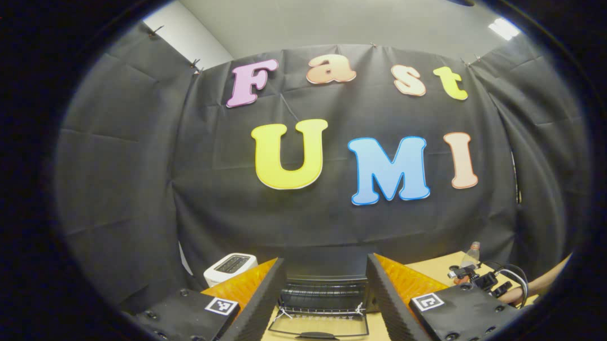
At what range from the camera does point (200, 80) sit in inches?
37.00

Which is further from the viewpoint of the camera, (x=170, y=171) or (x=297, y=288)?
(x=170, y=171)

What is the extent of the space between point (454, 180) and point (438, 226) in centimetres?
26.1

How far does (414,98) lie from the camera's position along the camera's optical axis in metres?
0.706

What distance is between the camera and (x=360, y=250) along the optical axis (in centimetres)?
57.4

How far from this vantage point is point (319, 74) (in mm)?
807

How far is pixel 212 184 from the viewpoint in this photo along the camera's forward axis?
82.4 centimetres

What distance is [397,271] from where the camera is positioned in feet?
0.314

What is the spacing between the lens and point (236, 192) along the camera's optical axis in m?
0.797

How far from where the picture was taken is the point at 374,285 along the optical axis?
0.104m

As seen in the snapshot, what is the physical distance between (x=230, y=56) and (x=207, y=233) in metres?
2.353

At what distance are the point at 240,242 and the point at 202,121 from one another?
768 mm

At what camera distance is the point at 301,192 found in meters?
0.748

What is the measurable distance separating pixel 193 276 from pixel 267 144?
1.036m

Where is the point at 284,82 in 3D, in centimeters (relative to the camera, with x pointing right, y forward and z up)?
(-10.9, 83.4, 52.0)

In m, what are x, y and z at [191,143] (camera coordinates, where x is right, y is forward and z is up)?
(-0.632, 0.869, 0.177)

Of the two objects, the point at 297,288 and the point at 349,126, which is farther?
the point at 349,126

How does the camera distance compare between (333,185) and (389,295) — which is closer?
(389,295)

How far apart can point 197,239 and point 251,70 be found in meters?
1.124

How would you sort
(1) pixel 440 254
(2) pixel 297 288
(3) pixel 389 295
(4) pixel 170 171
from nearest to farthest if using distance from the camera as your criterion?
(3) pixel 389 295 → (2) pixel 297 288 → (1) pixel 440 254 → (4) pixel 170 171

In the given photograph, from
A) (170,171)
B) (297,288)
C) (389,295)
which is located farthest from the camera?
(170,171)

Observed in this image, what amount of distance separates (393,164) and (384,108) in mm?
301

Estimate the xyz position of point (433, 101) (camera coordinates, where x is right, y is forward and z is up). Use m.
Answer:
(0.651, 0.687, 0.419)
